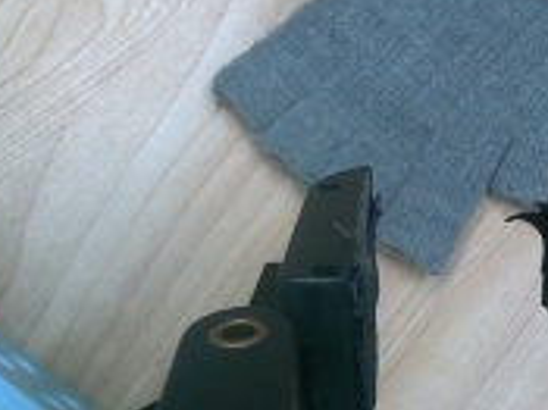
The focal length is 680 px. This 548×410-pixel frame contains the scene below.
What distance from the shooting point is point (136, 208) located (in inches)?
8.44

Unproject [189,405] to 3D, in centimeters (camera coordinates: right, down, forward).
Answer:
(-0.8, 1.9, 6.6)

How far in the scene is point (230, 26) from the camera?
231 mm

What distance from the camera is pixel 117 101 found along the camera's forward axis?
224mm

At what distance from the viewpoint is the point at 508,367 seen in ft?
0.651

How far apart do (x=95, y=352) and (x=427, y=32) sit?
5.53 inches

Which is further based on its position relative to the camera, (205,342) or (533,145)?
(533,145)

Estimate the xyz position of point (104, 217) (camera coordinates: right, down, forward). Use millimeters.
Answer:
(-48, 4, 214)

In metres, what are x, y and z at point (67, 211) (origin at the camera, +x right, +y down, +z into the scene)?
(-0.059, 0.002, 0.215)

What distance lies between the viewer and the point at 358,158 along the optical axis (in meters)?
0.209

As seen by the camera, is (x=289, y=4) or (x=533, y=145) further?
(x=289, y=4)

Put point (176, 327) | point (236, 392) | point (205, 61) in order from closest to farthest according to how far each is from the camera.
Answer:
point (236, 392) < point (176, 327) < point (205, 61)

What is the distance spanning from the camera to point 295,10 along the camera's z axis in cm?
23.2

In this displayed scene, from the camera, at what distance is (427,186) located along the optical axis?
206 mm

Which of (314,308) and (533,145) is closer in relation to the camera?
(314,308)

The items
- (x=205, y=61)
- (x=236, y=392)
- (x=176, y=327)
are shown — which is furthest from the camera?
(x=205, y=61)

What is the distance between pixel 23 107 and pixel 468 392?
0.159 m

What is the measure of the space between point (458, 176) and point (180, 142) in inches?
3.42

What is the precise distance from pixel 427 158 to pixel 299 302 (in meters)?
0.138

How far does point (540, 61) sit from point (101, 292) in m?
0.155

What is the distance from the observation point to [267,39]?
221mm

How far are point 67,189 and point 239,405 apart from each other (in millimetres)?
163

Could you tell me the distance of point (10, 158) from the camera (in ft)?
0.719
